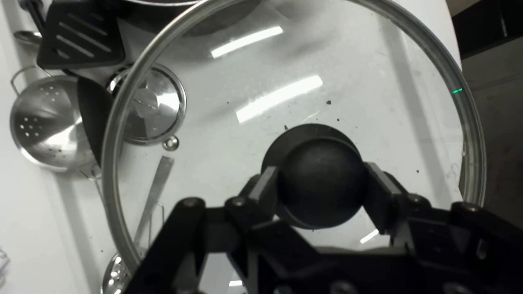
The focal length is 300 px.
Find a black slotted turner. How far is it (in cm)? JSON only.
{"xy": [82, 37], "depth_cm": 34.2}
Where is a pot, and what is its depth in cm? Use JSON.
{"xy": [151, 16], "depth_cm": 30.9}
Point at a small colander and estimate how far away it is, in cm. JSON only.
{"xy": [53, 123], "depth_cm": 34.0}
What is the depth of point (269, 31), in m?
0.385
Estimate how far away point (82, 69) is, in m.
0.368
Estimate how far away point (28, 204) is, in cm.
37.1
